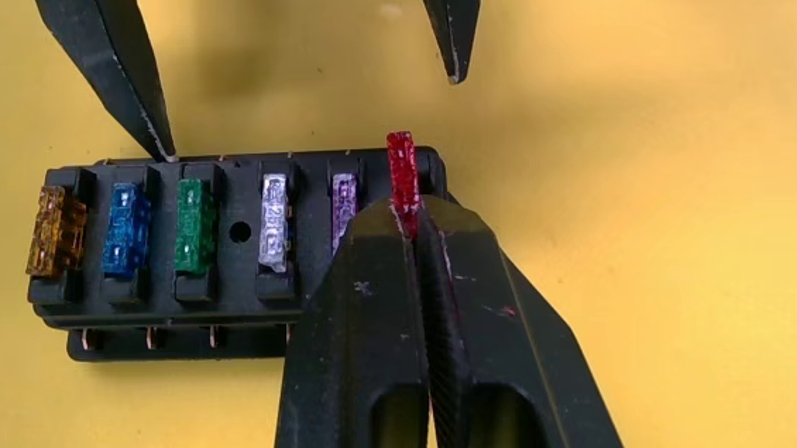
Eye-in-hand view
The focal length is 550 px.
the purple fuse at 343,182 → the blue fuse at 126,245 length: 0.047 m
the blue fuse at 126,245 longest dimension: 0.019 m
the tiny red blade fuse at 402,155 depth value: 0.109 m
